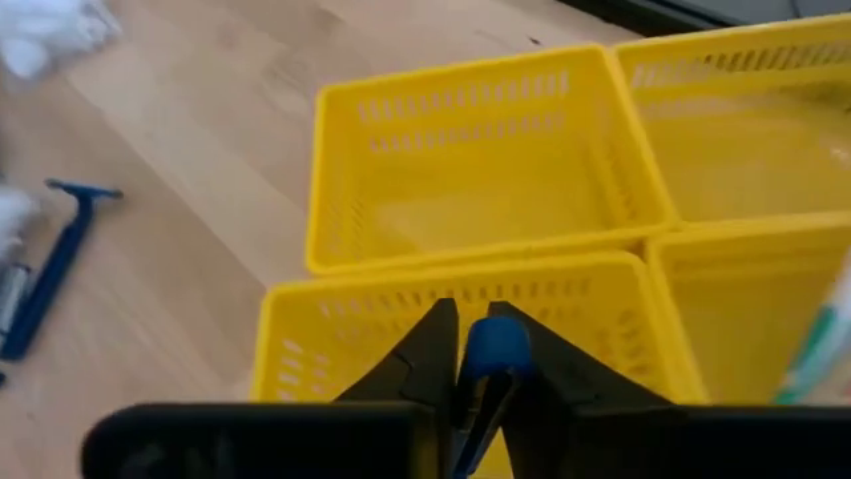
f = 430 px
**Question:** What's the minimum gripper opening that fits around the yellow compartmented bin at pixel (483, 161) in centimeters? Round it.
**Answer:** 15 centimeters

